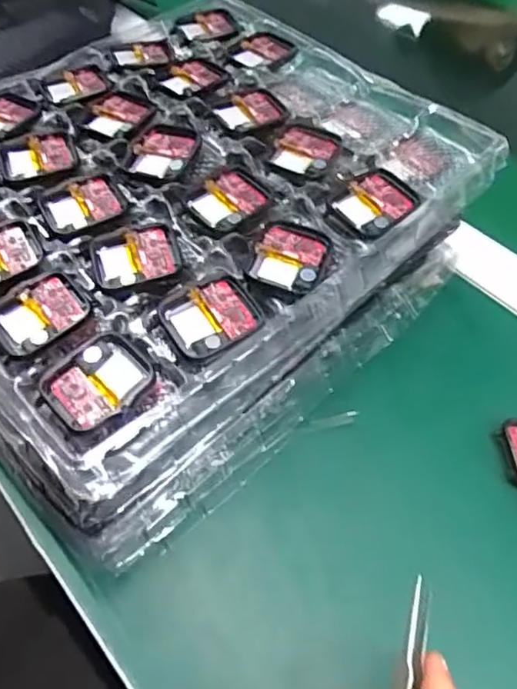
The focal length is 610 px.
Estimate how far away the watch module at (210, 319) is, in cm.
28.0
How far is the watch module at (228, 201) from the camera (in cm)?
32.2
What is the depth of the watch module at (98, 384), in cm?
26.0
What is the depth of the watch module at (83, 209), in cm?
32.4
